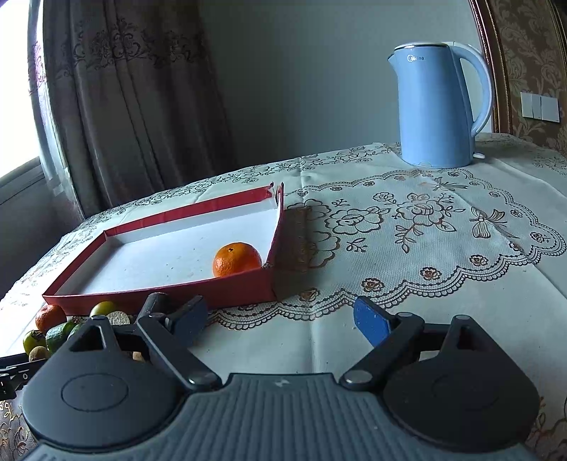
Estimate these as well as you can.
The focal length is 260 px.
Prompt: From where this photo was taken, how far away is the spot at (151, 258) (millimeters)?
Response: 328 millimeters

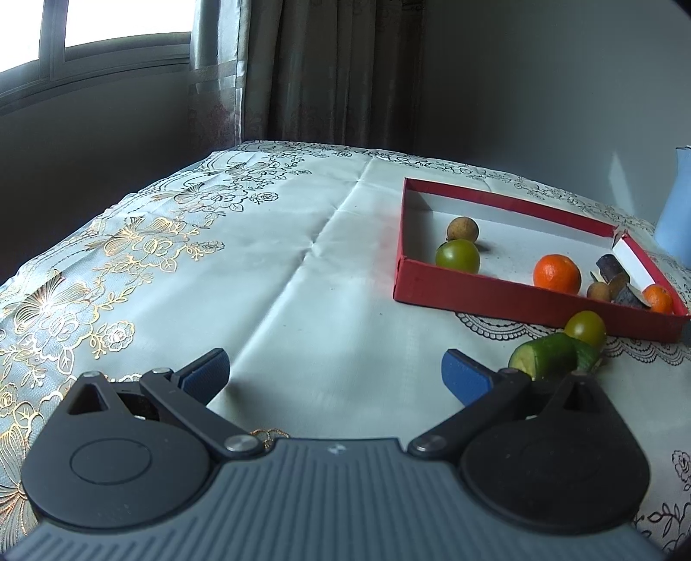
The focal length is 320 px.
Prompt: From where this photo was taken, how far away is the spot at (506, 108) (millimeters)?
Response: 969 millimeters

